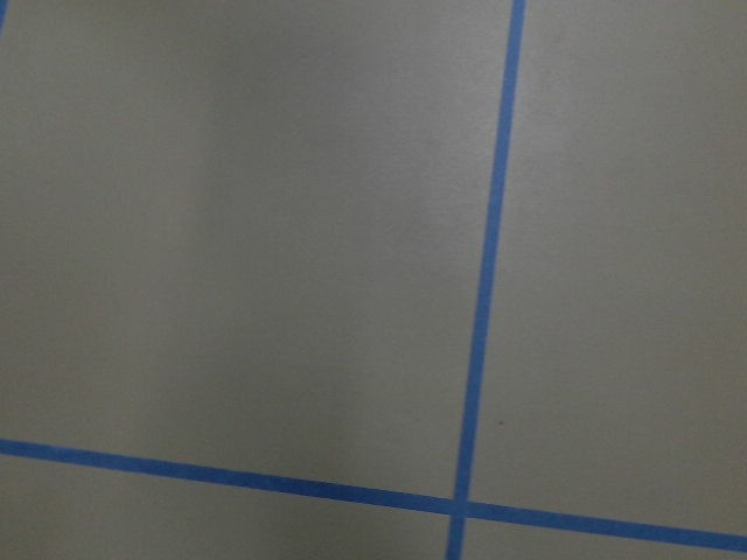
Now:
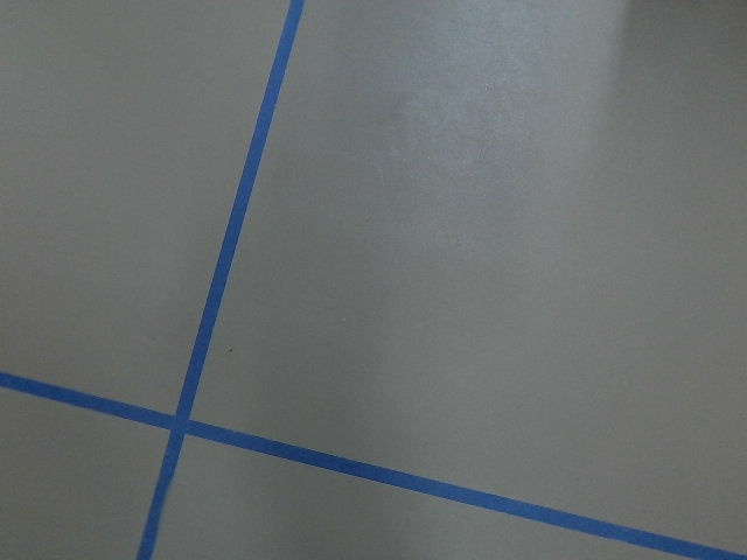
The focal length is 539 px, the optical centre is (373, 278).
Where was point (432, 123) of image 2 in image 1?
[661, 175]
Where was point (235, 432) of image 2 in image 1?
[518, 509]
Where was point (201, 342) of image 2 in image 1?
[468, 418]
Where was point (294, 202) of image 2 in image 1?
[539, 265]
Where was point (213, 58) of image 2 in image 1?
[435, 133]
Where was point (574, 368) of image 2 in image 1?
out of view
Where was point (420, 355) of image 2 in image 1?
[694, 407]
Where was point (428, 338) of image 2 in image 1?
[699, 390]
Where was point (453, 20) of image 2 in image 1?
[661, 77]
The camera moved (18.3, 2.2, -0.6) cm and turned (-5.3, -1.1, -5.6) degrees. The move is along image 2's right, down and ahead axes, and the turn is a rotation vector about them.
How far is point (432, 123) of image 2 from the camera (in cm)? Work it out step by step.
In image 1: (661, 175)
Lens distortion: small
Without the rotation = (661, 175) rotated by (5.3, 1.1, 5.6) degrees = (692, 151)
Parallax in x = 692 - 432 = 260 px
Pixels from centre = 692 - 373 = 319 px
Depth = (focal length × move right - pixels from centre × move ahead) / parallax = (539 × 18.3 - 319 × (-0.6)) / 260 = (9863.7 - (-191.4)) / 260 = 10055.1 / 260 = 38.7 cm
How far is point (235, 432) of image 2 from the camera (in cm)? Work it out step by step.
In image 1: (518, 509)
Lens distortion: small
Without the rotation = (518, 509) rotated by (5.3, 1.1, 5.6) degrees = (504, 466)
Parallax in x = 504 - 235 = 269 px
Pixels from centre = 504 - 373 = 131 px
Depth = (focal length × move right - pixels from centre × move ahead) / parallax = (539 × 18.3 - 131 × (-0.6)) / 269 = (9863.7 - (-78.6)) / 269 = 9942.3 / 269 = 37.0 cm
